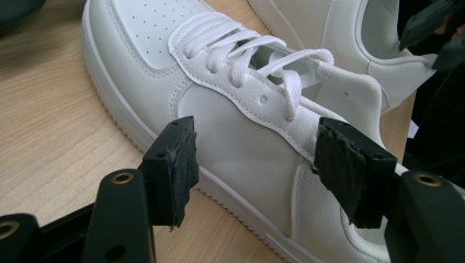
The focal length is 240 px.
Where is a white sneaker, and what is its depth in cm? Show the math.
Pixel: (171, 69)
Endpoints: (200, 179), (298, 51)
Apparent span = √((298 − 200)² + (179 − 51)²) = 161 px
True span ≈ 9.1 cm
Distance from the camera = focal length × true span / apparent span = 240 × 9.1 / 161 = 13.6 cm
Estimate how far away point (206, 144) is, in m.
0.130
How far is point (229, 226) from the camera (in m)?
0.172
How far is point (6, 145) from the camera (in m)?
0.136
